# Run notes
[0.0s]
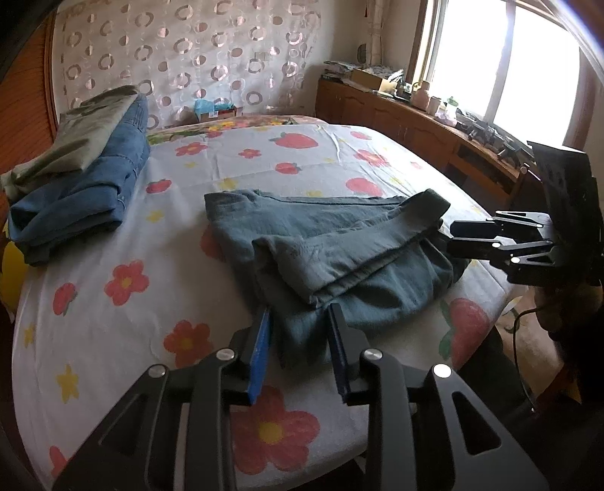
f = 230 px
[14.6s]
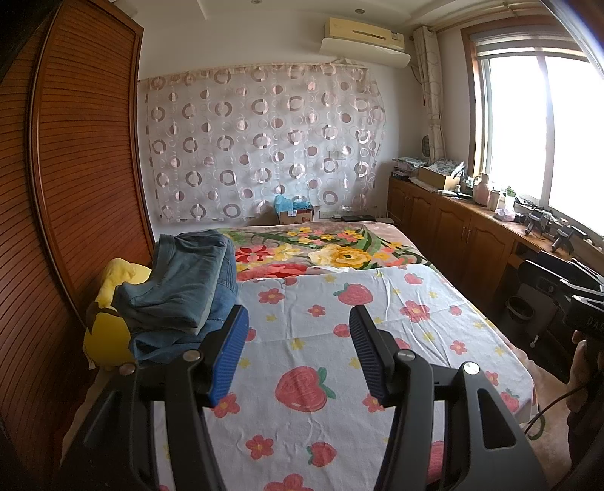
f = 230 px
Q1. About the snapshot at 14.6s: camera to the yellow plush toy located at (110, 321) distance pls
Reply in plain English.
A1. It's about 43.1 cm away.

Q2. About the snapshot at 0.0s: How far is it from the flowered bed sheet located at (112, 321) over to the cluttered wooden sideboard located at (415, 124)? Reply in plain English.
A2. I'd say 163.2 cm.

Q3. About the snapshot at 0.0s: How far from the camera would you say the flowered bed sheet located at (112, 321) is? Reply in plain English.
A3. It's 12.1 cm away.

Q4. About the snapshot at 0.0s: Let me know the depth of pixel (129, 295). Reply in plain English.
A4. The camera is 13.9 cm from pixel (129, 295).

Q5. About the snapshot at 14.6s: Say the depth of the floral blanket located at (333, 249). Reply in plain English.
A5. The depth is 125.9 cm.

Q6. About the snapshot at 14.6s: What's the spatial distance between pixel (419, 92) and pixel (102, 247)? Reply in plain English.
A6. ~284.4 cm

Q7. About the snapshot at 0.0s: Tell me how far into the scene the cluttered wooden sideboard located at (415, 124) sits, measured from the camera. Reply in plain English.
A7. Depth: 119.4 cm.

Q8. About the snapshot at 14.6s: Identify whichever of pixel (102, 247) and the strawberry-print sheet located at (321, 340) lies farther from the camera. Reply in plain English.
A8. That would be pixel (102, 247).

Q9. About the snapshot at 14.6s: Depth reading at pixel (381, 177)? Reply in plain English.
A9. Roughly 215.1 cm.

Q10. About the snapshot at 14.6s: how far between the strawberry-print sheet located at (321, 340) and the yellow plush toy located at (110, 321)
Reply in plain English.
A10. It comes to 53.6 cm.

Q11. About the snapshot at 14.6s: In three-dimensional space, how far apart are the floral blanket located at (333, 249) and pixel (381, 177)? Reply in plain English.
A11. Estimated: 132.1 cm.

